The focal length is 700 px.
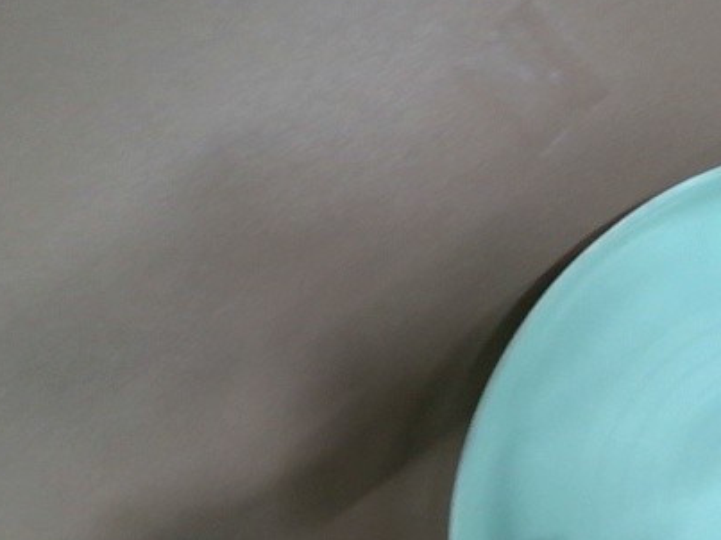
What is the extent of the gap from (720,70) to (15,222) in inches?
6.43

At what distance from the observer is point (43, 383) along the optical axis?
6.39 inches

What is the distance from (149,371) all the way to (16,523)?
4.8 centimetres

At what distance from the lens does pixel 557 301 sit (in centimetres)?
16.4

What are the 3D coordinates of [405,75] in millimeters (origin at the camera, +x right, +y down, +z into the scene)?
(10, -43, 158)

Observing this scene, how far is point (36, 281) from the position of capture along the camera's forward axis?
0.525 feet

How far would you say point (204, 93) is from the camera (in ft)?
0.516

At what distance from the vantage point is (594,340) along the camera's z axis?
16.7cm

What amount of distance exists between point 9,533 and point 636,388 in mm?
154

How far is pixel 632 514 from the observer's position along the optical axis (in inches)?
6.76

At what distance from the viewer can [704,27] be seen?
0.158 metres

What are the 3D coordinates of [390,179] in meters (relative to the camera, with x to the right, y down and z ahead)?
(0.007, -0.020, 0.160)

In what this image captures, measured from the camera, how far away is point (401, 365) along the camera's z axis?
16.6cm

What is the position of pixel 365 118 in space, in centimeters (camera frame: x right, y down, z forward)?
(0.2, -3.3, 15.9)

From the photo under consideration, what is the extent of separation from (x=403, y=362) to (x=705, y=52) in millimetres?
102

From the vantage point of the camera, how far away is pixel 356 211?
160 millimetres

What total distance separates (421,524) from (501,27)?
12.1 centimetres

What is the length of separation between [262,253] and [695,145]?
0.346 ft
